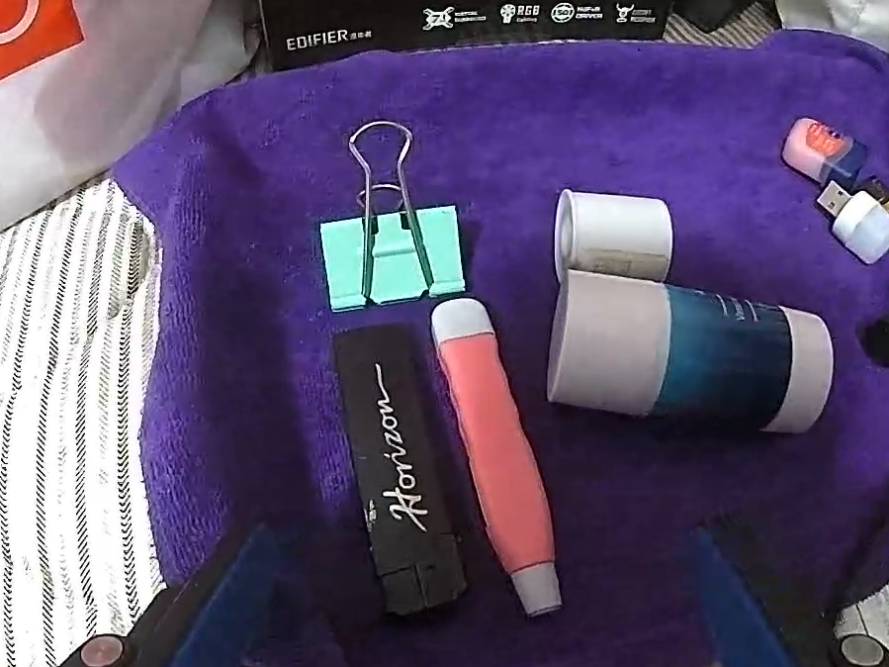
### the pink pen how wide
16 millimeters

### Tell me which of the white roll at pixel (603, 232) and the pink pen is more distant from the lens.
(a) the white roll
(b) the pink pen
a

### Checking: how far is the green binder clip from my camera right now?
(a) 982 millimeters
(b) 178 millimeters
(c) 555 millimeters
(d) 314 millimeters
b

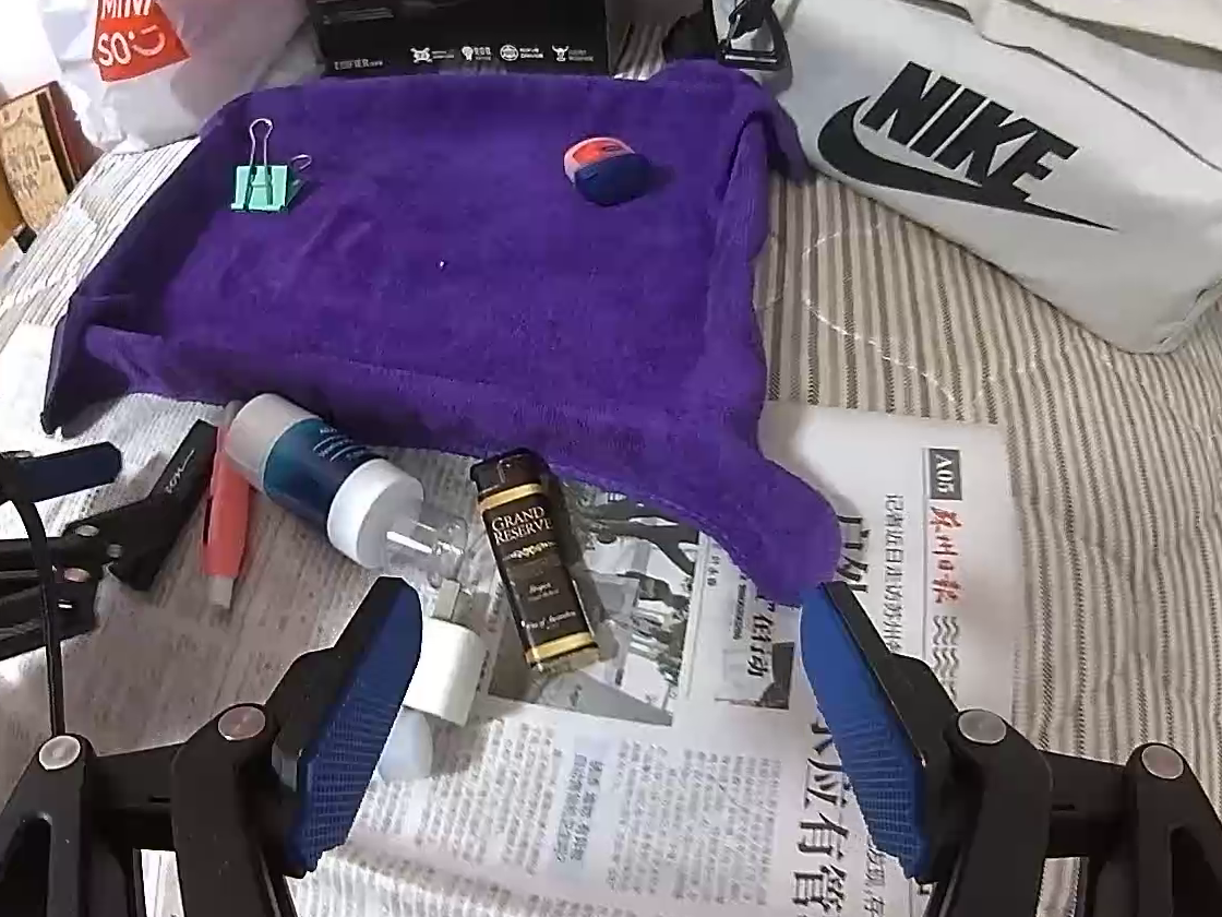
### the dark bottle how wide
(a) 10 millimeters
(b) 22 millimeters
b

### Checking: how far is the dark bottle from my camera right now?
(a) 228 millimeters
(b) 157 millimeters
a

